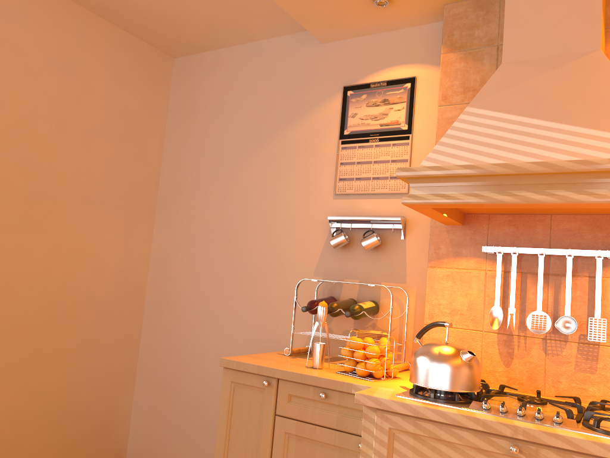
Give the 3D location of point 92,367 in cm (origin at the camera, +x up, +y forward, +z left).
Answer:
(-82, 316, 127)

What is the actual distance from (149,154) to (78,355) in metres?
1.33

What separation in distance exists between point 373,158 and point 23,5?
1.99 meters

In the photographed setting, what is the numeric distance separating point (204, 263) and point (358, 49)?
61.0 inches

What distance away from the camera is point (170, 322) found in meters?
3.35

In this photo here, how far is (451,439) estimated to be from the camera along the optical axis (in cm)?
164

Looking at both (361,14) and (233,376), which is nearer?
(233,376)

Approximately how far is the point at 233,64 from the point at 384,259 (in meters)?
1.64

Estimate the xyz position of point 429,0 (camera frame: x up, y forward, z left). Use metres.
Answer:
(1.07, 2.48, -0.59)

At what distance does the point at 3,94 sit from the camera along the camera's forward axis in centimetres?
268

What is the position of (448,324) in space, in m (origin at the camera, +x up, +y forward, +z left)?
(-0.34, 1.86, -0.51)

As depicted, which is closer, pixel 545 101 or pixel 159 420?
pixel 545 101

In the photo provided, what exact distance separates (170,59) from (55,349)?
6.63 feet

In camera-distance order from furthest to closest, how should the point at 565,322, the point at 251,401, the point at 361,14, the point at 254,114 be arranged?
the point at 254,114 → the point at 361,14 → the point at 251,401 → the point at 565,322

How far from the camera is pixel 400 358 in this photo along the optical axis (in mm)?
2533

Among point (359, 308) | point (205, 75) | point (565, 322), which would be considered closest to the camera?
point (565, 322)

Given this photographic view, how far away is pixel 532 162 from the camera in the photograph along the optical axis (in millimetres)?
1675

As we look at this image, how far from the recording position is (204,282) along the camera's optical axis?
3.24 metres

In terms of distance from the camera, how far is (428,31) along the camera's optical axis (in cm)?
269

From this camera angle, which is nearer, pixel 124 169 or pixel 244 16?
pixel 244 16

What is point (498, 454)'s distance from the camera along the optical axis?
1.57 meters

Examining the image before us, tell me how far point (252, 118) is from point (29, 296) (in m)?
1.60

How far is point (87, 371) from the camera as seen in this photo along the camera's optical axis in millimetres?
3126
